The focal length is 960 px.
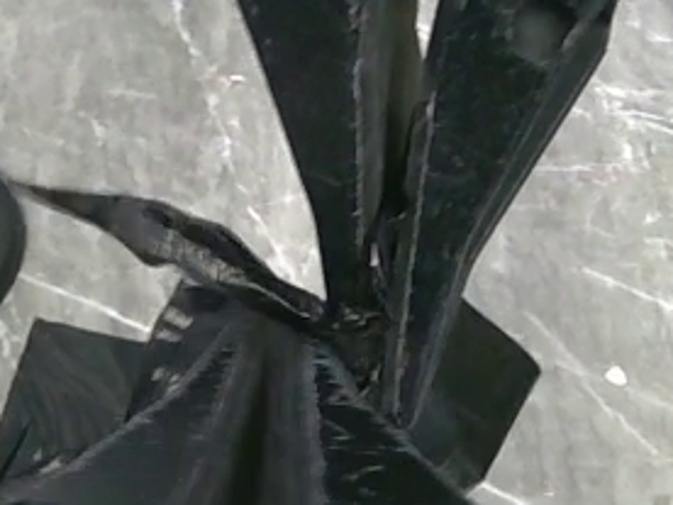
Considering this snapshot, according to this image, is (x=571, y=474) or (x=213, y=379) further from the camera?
(x=571, y=474)

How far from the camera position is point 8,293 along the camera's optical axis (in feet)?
1.64

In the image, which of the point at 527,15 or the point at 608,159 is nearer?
the point at 527,15

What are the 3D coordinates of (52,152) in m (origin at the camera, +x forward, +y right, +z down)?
(0.532, -0.160, -0.056)

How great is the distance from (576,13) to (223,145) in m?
0.44

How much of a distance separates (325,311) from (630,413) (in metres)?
0.36

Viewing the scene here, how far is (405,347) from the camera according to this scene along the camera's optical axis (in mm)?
151

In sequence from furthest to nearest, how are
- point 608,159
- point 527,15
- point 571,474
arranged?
point 608,159 → point 571,474 → point 527,15

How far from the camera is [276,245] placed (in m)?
0.51

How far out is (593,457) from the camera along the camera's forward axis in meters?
0.47

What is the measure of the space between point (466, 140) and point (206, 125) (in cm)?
43.1

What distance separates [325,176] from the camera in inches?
5.17

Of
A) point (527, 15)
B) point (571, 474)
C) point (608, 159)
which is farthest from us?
point (608, 159)

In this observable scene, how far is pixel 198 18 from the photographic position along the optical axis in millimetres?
567

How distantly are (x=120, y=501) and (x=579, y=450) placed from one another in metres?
0.42

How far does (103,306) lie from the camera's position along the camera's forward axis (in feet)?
1.63

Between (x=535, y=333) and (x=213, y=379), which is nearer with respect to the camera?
(x=213, y=379)

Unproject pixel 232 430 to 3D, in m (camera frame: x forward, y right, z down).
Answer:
(0.109, -0.012, 0.020)

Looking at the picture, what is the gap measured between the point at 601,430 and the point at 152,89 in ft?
1.01

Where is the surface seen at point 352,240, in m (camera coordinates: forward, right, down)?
(0.138, 0.002, -0.002)

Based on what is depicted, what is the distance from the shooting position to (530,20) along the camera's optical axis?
0.11 meters

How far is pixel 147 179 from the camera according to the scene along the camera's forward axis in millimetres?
527

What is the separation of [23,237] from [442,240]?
418 millimetres
